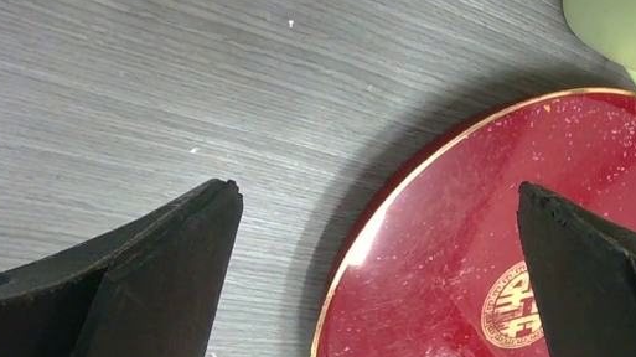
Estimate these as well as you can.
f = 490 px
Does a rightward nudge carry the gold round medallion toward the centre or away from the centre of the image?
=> away from the centre
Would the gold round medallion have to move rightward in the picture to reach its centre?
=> no
